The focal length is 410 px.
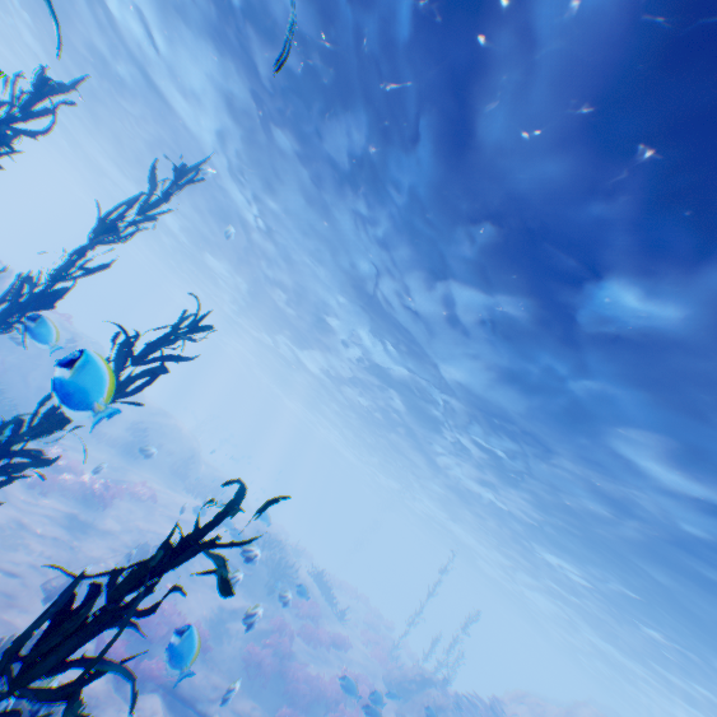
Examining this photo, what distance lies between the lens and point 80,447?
19.6m

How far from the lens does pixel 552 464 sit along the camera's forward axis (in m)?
15.1

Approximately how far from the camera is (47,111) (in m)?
5.94

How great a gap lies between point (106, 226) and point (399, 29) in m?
6.03

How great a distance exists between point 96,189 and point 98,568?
159 feet

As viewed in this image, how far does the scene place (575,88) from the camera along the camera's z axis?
577 centimetres

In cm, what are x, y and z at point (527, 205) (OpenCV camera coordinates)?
(328, -296, 776)

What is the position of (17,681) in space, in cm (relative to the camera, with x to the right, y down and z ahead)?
(-181, 172, 224)

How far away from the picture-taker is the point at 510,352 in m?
11.8

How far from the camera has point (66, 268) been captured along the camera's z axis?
666 centimetres

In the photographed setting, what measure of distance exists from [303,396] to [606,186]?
1757 inches

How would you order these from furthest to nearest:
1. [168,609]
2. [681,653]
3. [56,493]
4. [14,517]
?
[681,653]
[56,493]
[168,609]
[14,517]

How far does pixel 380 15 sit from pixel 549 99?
344 centimetres

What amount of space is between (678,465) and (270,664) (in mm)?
14972

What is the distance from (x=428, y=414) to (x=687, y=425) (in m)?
12.7

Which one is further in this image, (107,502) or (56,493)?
(107,502)

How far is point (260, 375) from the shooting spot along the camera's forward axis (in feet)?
219

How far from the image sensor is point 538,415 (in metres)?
13.3

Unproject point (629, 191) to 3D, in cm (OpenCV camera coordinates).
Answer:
(426, -262, 626)

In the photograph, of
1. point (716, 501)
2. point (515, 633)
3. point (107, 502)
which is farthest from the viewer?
point (515, 633)

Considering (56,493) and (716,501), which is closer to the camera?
(716,501)

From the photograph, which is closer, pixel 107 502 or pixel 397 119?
pixel 397 119

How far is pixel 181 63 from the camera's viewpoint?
515 inches
